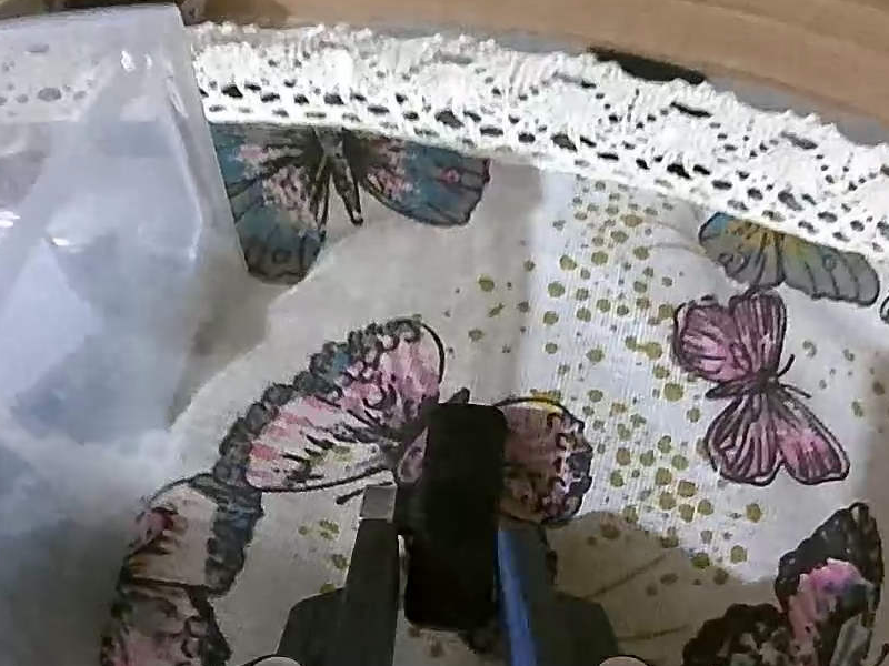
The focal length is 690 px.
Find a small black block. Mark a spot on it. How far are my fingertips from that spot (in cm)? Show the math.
Where the fingertips would meet: pixel (446, 567), depth ≈ 12.9 cm
Small black block: pixel (459, 521), depth ≈ 12.6 cm
Forward = object depth - fingertip depth = 12.6 - 12.9 = -0.3 cm
Right of the fingertips ≈ 0.2 cm
Down from the fingertips ≈ -1.0 cm
Distance = √(forward² + right² + down²) = √((-0.3)² + 0.2² + (-1.0)²) = 1.1 cm
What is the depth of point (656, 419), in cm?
14.6
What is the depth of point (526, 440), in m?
0.14
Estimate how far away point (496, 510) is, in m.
0.13
